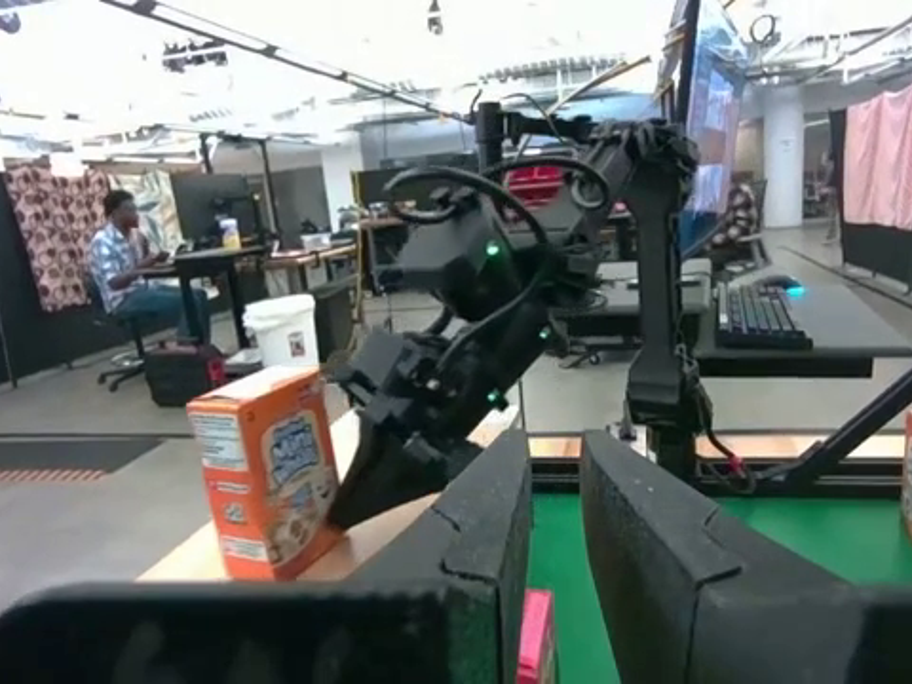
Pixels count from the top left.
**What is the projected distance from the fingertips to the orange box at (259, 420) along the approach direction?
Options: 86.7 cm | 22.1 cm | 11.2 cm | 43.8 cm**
22.1 cm

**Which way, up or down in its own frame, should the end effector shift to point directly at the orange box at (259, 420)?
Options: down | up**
down

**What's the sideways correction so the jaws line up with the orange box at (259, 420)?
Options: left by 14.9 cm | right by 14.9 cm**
left by 14.9 cm

